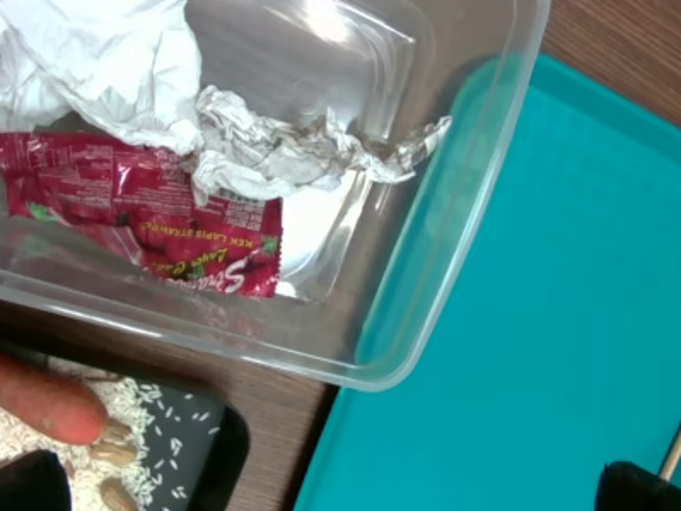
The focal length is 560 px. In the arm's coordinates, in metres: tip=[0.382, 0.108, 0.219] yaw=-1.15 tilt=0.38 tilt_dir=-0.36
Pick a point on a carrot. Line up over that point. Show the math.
Carrot: pixel (48, 400)
Going straight down, the gripper lands at: (228, 286)
Gap right in the picture ≈ -0.086 m
Gap up in the picture ≈ -0.057 m
Picture right, in the arm's axes = (cos(yaw), sin(yaw)) = (cos(-1.15), sin(-1.15)) = (0.408, -0.913)
Picture up, in the arm's axes = (-sin(yaw), cos(yaw)) = (0.913, 0.408)
Move = gap right × picture right + gap up × picture up = -0.086 × (0.408, -0.913) + (-0.057) × (0.913, 0.408) = (-0.087, 0.055) m
Goal = tip + move = (0.382, 0.108) + (-0.087, 0.055) = (0.295, 0.163) m
Length of the move = √((-0.087)² + 0.055²) = 0.103 m
Lined up before moving (within 0.02 m)? 0.103 ≥ 0.02, so no
